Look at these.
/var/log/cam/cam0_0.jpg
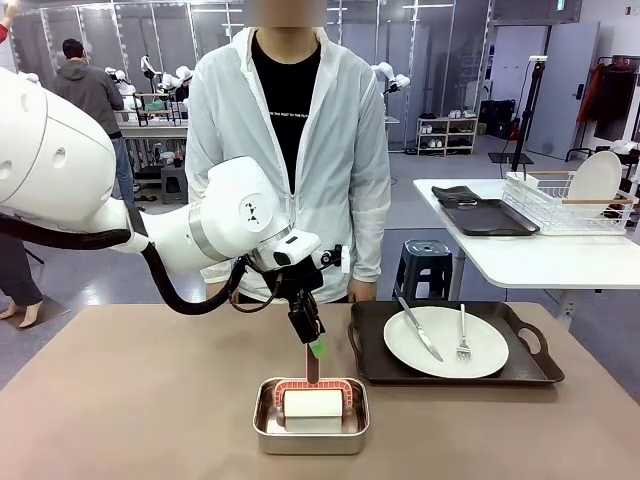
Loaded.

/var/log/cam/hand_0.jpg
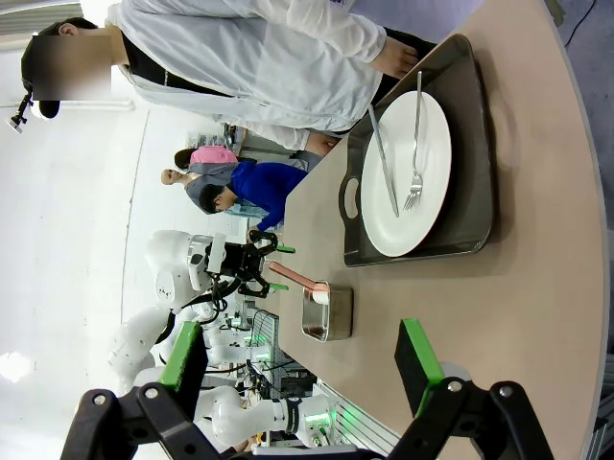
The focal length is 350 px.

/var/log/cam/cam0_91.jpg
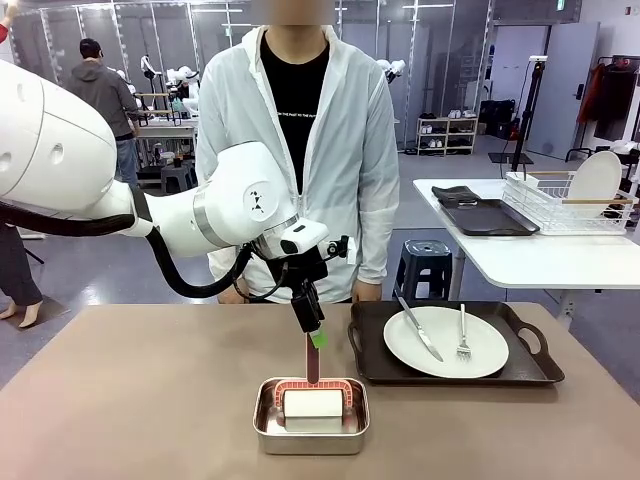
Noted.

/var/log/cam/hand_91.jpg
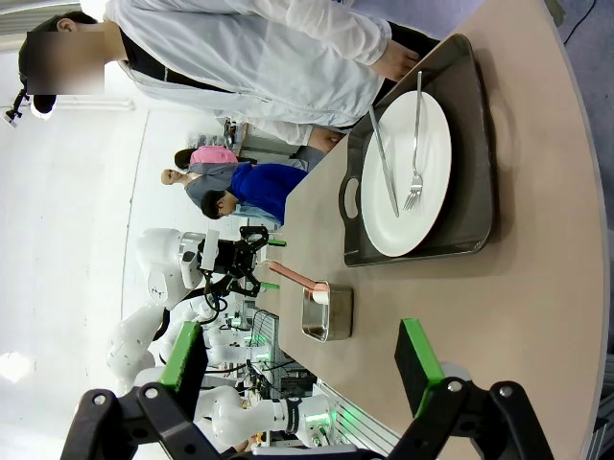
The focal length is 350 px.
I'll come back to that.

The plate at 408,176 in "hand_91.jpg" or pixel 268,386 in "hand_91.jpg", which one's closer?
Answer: The plate at 408,176 in "hand_91.jpg" is closer to the camera.
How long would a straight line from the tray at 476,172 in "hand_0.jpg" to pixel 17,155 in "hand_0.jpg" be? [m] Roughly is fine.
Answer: The distance is about 6.0 metres.
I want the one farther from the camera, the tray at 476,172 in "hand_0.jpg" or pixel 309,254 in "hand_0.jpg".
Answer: Pixel 309,254 in "hand_0.jpg" is deeper.
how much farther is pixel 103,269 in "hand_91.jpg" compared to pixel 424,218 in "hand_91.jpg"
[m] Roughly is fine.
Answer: Looks like 3.9 metres.
